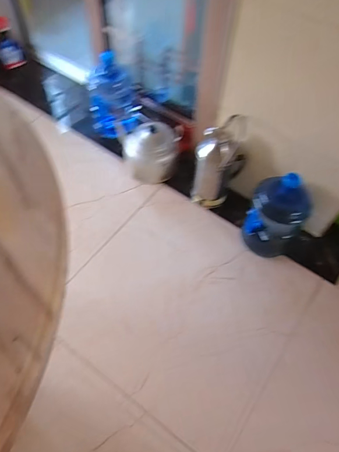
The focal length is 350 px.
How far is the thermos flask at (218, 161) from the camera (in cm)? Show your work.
Edges: (229, 116), (219, 206)
Actual size: about 36.2 cm
Size in the image = sqrt((229 - 219)^2 + (206 - 116)^2) = 91 px
Depth = focal length * actual size / size in the image = 350 * 36.2 / 91 = 139.2 cm
